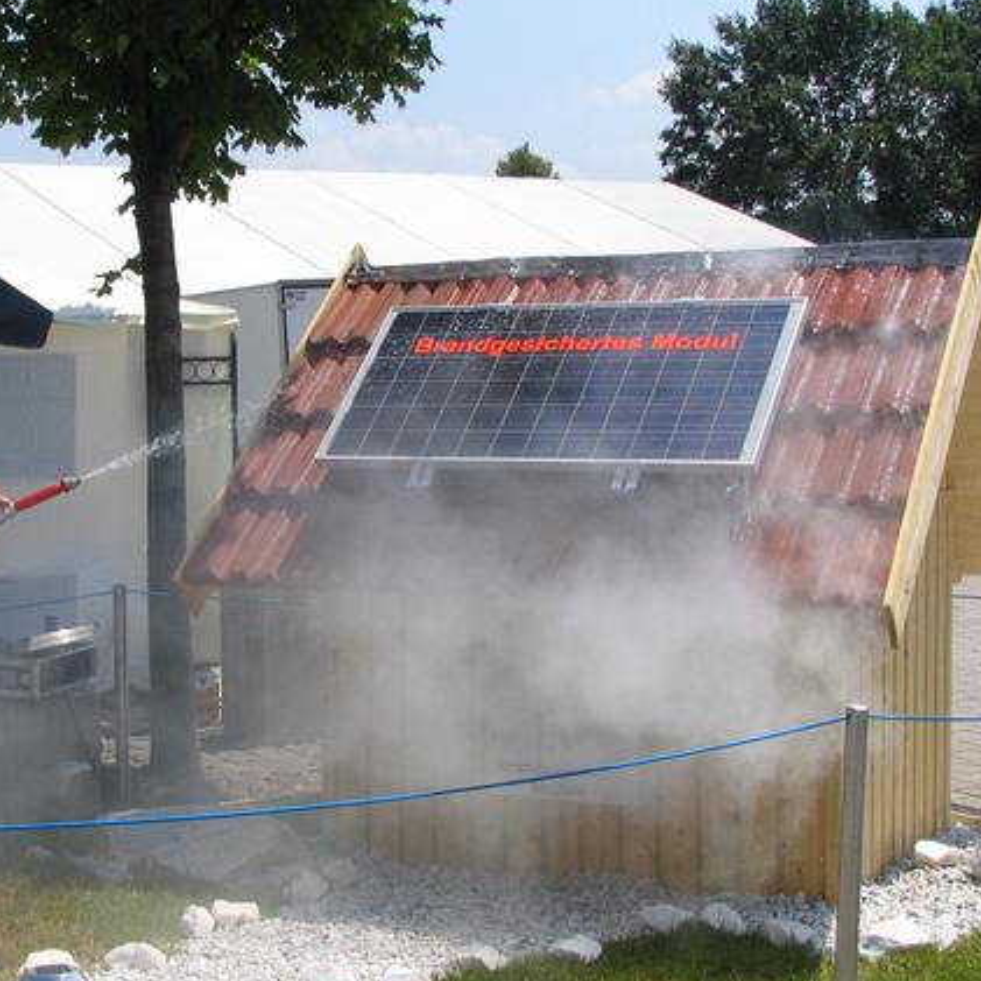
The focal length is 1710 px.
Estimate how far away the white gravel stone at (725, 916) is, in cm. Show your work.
Endpoints: (700, 910), (747, 931)
True size ≈ 16.7 cm
Size in pixels = √((747 − 700)² + (931 − 910)²) = 51 px
Distance from the camera = focal length × true size / size in pixels = 1710 × 16.7 / 51 = 559.9 cm
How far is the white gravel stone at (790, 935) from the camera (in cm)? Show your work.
Endpoints: (761, 930), (817, 936)
True size ≈ 17.9 cm
Size in pixels = √((817 − 761)² + (936 − 930)²) = 56 px
Distance from the camera = focal length × true size / size in pixels = 1710 × 17.9 / 56 = 546.6 cm
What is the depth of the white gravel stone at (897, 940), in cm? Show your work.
Endpoints: (860, 950), (932, 933)
True size ≈ 23.7 cm
Size in pixels = √((932 − 860)² + (950 − 933)²) = 74 px
Distance from the camera = focal length × true size / size in pixels = 1710 × 23.7 / 74 = 547.7 cm
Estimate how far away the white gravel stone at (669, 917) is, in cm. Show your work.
Endpoints: (639, 917), (694, 917)
True size ≈ 18.1 cm
Size in pixels = 694 − 639 = 55 px
Distance from the camera = focal length × true size / size in pixels = 1710 × 18.1 / 55 = 562.7 cm
